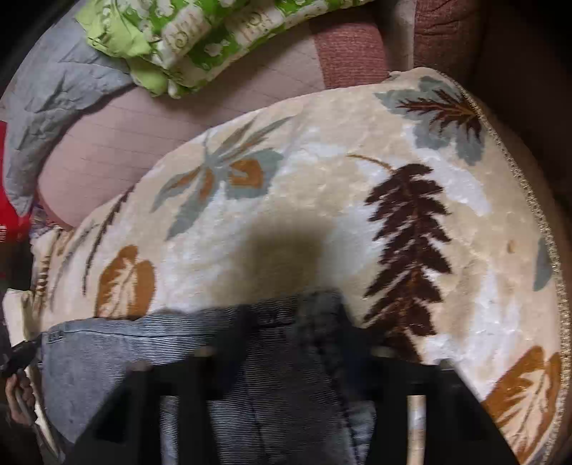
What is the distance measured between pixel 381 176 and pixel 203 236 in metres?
0.146

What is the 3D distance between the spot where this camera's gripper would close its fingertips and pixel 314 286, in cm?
2.1

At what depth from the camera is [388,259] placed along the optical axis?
12.4cm

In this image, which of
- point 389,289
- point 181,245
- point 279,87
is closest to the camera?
point 389,289

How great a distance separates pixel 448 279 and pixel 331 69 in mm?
256

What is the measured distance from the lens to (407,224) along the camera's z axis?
12.7 cm

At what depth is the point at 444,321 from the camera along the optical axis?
0.332 ft

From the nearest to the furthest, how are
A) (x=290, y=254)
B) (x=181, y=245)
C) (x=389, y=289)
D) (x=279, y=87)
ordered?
(x=389, y=289) → (x=290, y=254) → (x=181, y=245) → (x=279, y=87)

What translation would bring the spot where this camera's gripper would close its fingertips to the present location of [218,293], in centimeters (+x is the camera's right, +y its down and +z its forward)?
(-5.0, -0.7, 1.7)

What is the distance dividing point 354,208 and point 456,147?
0.119 metres

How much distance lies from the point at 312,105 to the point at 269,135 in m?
0.061

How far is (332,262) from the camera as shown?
13.3cm

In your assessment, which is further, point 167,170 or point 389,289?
point 167,170

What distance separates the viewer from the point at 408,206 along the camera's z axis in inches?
5.14

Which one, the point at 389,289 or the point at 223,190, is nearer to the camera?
the point at 389,289

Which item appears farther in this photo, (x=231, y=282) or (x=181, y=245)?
(x=181, y=245)

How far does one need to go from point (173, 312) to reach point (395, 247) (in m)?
0.167

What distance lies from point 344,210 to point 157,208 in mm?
198

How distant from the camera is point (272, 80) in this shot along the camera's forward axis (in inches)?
7.95

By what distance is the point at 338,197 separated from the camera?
147 mm

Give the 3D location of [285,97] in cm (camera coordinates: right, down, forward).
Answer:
(-0.6, -19.0, 22.3)

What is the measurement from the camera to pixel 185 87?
168 mm

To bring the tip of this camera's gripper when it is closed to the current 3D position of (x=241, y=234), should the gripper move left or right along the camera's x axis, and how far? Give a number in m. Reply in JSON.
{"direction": "left", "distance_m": 0.036}

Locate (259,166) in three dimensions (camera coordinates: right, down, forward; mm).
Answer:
(-26, -75, 182)

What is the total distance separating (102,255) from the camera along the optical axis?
0.719 feet

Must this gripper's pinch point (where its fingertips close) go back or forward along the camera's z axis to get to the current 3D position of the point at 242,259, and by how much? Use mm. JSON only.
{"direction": "forward", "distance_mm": 21}

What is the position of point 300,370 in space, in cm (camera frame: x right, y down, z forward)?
(0.7, 7.8, 13.0)
